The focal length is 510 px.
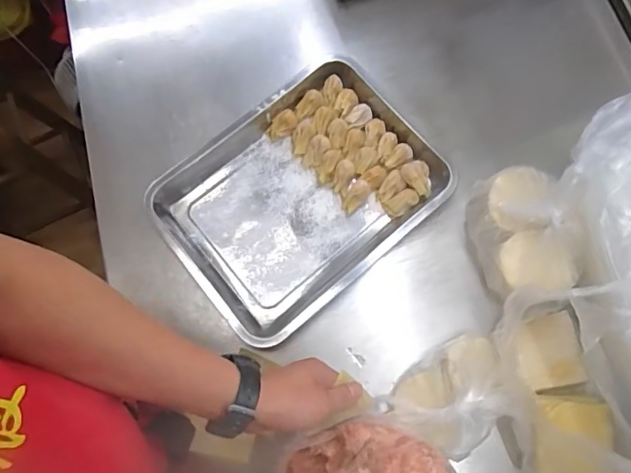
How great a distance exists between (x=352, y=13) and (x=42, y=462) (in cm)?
67.5

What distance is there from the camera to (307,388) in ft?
1.58

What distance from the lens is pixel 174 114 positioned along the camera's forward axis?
72.8 centimetres

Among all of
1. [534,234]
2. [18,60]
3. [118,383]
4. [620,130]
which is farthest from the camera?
[18,60]

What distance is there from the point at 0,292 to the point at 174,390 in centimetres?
15.9

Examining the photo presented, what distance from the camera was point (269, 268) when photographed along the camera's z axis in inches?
26.01

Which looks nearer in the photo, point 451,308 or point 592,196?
point 592,196

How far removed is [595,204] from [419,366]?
10.63 inches

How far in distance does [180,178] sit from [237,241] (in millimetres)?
112

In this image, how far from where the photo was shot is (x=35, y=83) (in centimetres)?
133.3

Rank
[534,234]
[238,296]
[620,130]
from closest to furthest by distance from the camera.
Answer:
[620,130]
[534,234]
[238,296]

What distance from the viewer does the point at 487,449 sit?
24.24 inches

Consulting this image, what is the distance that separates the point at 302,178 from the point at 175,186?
16.9 cm

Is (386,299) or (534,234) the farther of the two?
(386,299)

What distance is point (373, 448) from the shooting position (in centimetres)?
54.7

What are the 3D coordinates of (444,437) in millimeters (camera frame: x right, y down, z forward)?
(142, 221, 589)

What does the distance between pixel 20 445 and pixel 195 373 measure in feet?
0.51

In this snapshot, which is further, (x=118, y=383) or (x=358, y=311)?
(x=358, y=311)

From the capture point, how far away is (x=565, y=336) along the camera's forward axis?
623mm

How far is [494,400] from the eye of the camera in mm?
584

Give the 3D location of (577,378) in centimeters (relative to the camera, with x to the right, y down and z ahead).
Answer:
(30.2, 16.2, 61.5)

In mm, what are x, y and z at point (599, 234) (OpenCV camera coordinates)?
(274, -4, 504)

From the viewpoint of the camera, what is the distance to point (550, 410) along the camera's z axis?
1.894ft
